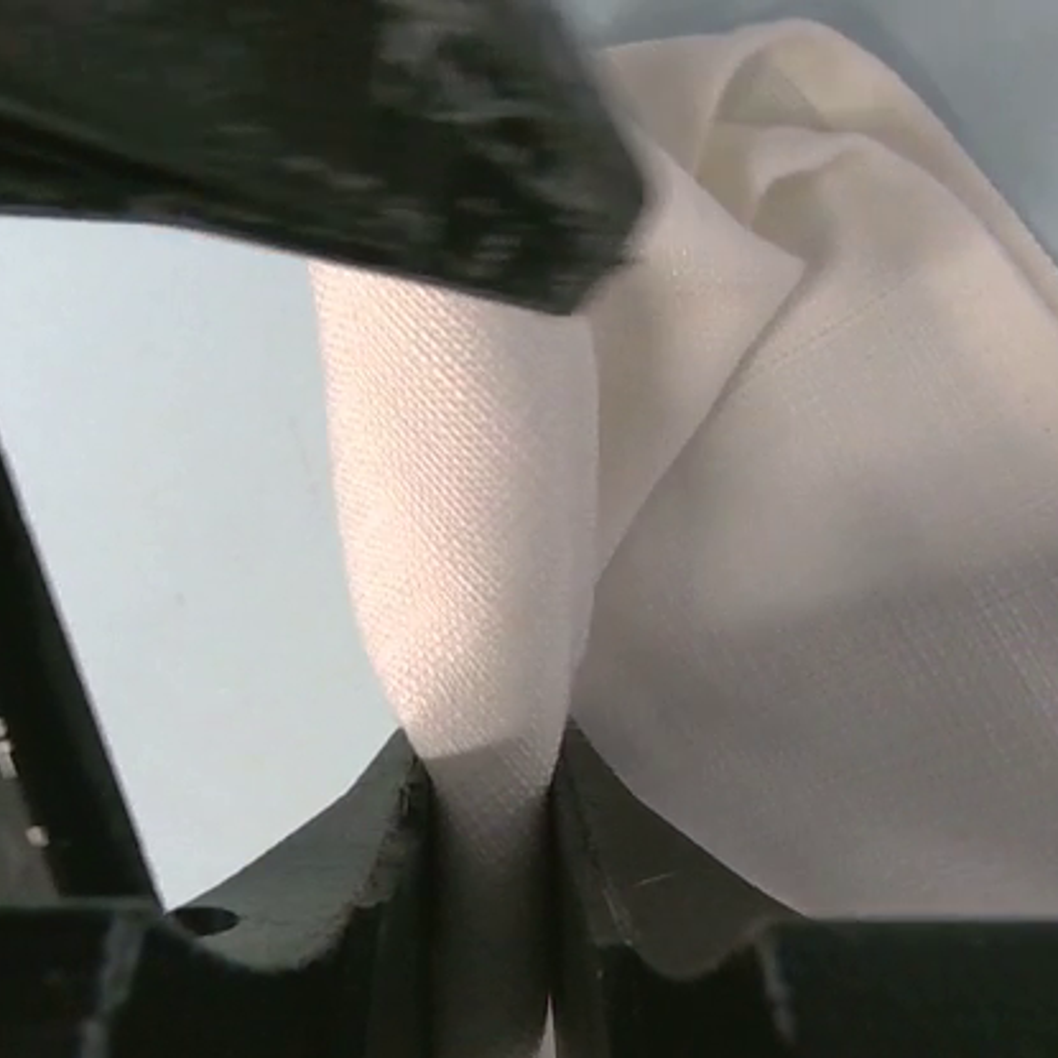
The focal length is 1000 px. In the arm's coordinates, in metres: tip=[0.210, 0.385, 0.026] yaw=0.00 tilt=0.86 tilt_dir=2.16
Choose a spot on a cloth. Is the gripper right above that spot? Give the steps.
Cloth: pixel (837, 521)
Going straight down, the gripper lands at: (525, 715)
Offset right in the image ≈ 0.047 m
Offset up in the image ≈ 0.033 m
Image right, in the arm's axes = (cos(yaw), sin(yaw)) = (cos(0.00), sin(0.00)) = (1.000, 0.000)
Image up, in the arm's axes = (-sin(yaw), cos(yaw)) = (0.000, 1.000)
Move = offset right × image right + offset up × image up = 0.047 × (1.000, 0.000) + 0.033 × (0.000, 1.000) = (0.047, 0.033) m
Target = tip + move = (0.210, 0.385) + (0.047, 0.033) = (0.257, 0.418) m
Distance to move = √(0.047² + 0.033²) = 0.057 m
Lined up (within 0.02 m)? 0.057 ≥ 0.02, so no
